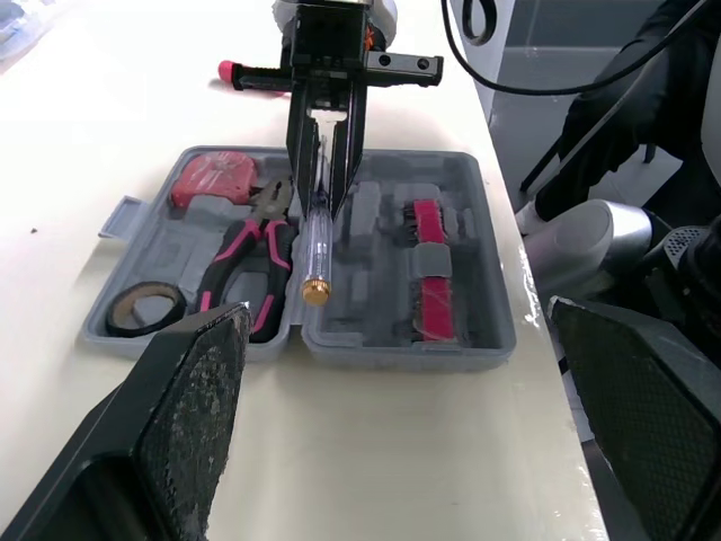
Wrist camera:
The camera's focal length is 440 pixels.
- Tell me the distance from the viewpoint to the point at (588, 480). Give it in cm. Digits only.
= 21.5
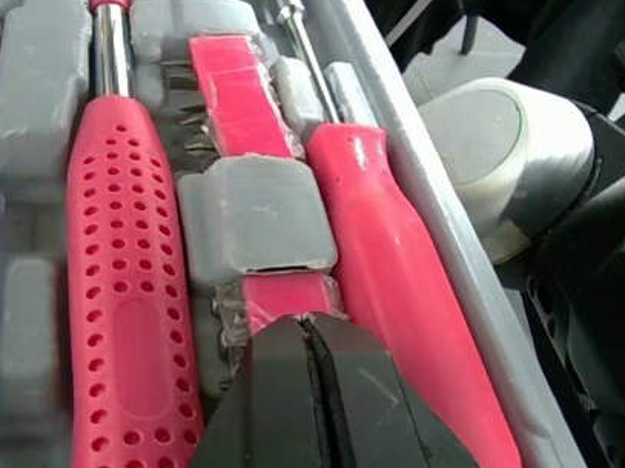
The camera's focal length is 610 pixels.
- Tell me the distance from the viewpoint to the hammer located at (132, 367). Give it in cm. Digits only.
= 9.2
